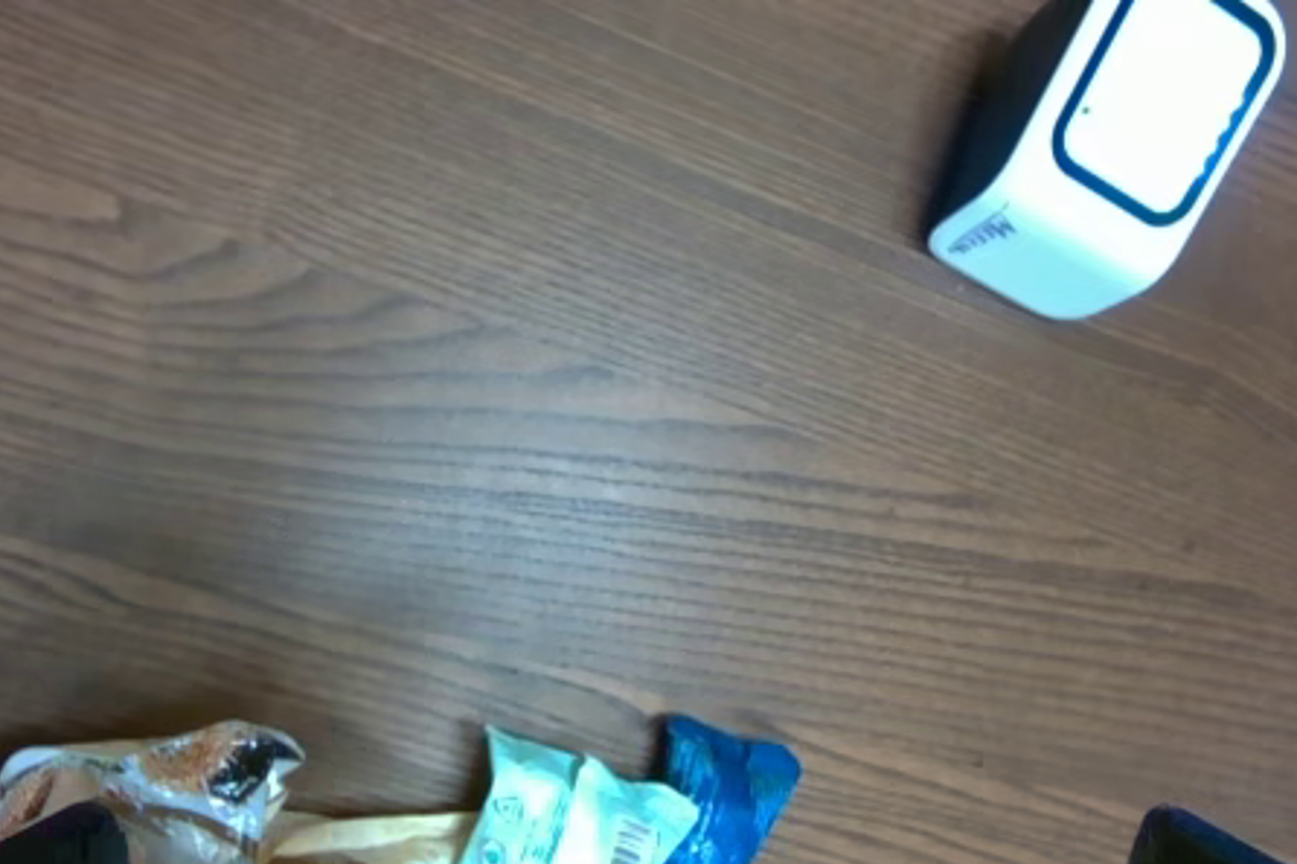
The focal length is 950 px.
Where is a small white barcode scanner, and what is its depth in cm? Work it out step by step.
Pixel: (1106, 129)
Endpoints: (1000, 72), (1210, 191)
Size in the image = √((1210 − 1000)² + (191 − 72)²) = 241 px
Actual size ≈ 10.0 cm
Distance from the camera = focal length × actual size ÷ size in the image = 950 × 10.0 ÷ 241 = 39.4 cm
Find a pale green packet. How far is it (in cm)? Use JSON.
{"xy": [583, 830], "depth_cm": 32.6}
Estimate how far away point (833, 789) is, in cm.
40.7
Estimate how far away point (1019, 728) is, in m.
0.435
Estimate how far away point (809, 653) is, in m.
0.405
